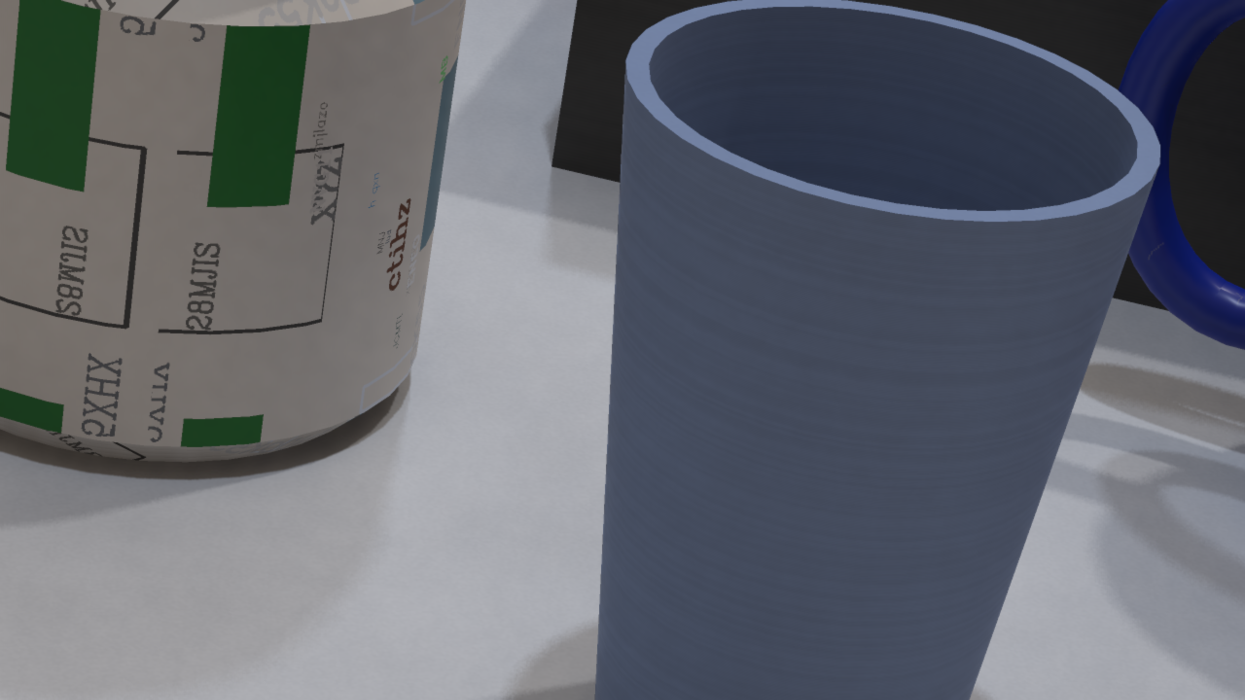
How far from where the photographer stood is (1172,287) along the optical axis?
2.048ft

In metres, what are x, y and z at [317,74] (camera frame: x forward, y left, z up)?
(0.548, 0.045, 0.040)

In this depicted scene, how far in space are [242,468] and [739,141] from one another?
0.362 ft

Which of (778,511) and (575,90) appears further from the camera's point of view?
(575,90)

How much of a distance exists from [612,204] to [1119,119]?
0.677ft

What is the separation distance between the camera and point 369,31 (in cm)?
55.1

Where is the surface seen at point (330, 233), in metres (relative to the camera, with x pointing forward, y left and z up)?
(0.564, 0.044, 0.017)

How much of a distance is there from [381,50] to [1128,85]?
134 millimetres

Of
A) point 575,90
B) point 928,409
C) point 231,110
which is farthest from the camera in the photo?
point 575,90

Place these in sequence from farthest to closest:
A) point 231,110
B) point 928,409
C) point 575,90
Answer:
point 575,90
point 231,110
point 928,409

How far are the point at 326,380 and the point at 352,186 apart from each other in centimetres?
3.3

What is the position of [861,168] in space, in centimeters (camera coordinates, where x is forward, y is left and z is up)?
(51.9, -3.3, 2.5)

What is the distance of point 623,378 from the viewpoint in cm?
49.0

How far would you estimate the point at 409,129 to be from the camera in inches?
22.39

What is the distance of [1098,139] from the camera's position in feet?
1.63

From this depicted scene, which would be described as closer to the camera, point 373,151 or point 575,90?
point 373,151

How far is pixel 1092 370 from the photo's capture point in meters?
0.66

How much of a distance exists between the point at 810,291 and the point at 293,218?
0.403 feet

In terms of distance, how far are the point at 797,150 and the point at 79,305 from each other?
115 mm

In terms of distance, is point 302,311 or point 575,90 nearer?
point 302,311

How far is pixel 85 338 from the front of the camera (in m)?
0.56

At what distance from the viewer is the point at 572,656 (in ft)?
1.78

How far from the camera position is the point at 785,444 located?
1.546ft
